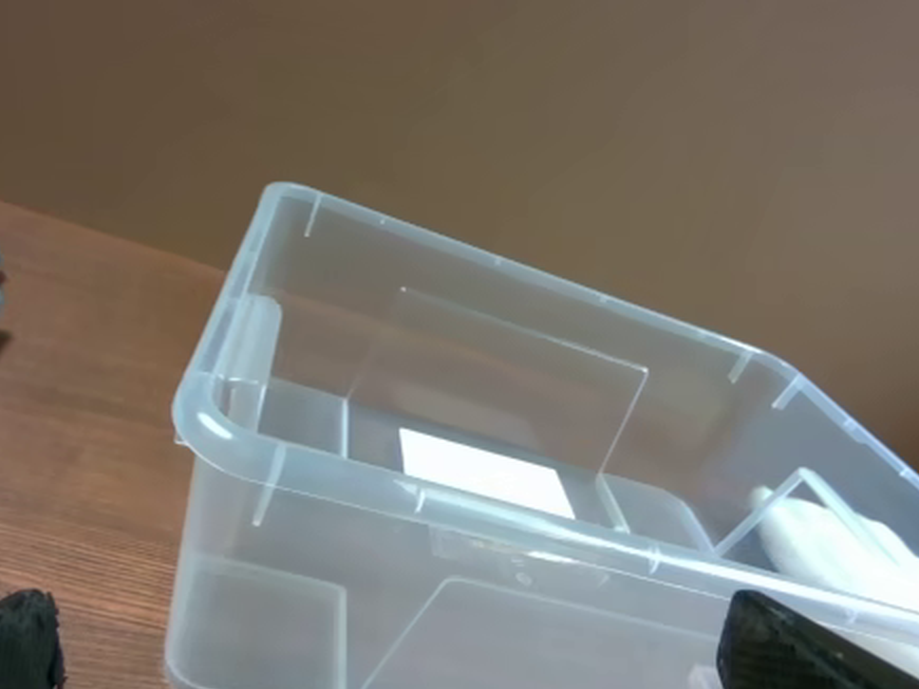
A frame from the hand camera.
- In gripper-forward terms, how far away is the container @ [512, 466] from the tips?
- About 0.344 m along the axis.
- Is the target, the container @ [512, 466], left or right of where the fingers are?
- Right, no doubt.
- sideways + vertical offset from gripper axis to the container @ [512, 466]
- Move 0.082 m to the right and 0.197 m down.
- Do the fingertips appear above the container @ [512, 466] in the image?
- No.
